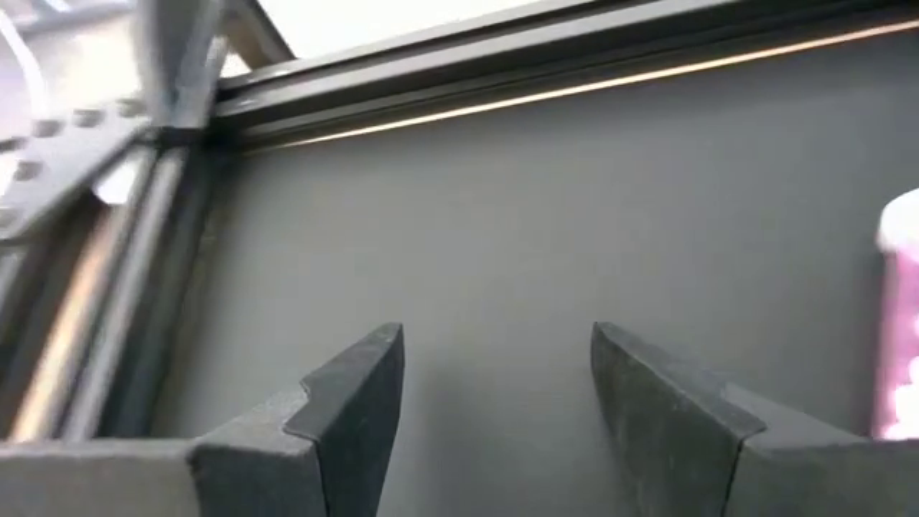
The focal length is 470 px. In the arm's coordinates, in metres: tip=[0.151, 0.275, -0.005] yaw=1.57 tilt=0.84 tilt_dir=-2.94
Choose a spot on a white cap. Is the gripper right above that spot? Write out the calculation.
White cap: at (898, 230)
Going straight down, the gripper lands at: (508, 349)
Error right in the image ≈ 0.084 m
Error up in the image ≈ 0.017 m
Image right, in the arm's axes = (cos(yaw), sin(yaw)) = (cos(1.57), sin(1.57)) = (0.001, 1.000)
Image up, in the arm's axes = (-sin(yaw), cos(yaw)) = (-1.000, 0.001)
Move = error right × image right + error up × image up = 0.084 × (0.001, 1.000) + 0.017 × (-1.000, 0.001) = (-0.017, 0.084) m
Target = tip + move = (0.151, 0.275) + (-0.017, 0.084) = (0.134, 0.359) m
Length of the move = √((-0.017)² + 0.084²) = 0.086 m
Lined up (within 0.02 m)? 0.086 ≥ 0.02, so no
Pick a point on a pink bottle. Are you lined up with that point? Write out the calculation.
Pink bottle: at (895, 425)
Going straight down, the gripper lands at: (508, 349)
Error right in the image ≈ 0.072 m
Error up in the image ≈ -0.021 m
Image right, in the arm's axes = (cos(yaw), sin(yaw)) = (cos(1.57), sin(1.57)) = (0.001, 1.000)
Image up, in the arm's axes = (-sin(yaw), cos(yaw)) = (-1.000, 0.001)
Move = error right × image right + error up × image up = 0.072 × (0.001, 1.000) + (-0.021) × (-1.000, 0.001) = (0.021, 0.072) m
Target = tip + move = (0.151, 0.275) + (0.021, 0.072) = (0.172, 0.347) m
Length of the move = √(0.021² + 0.072²) = 0.075 m
Lined up (within 0.02 m)? 0.075 ≥ 0.02, so no
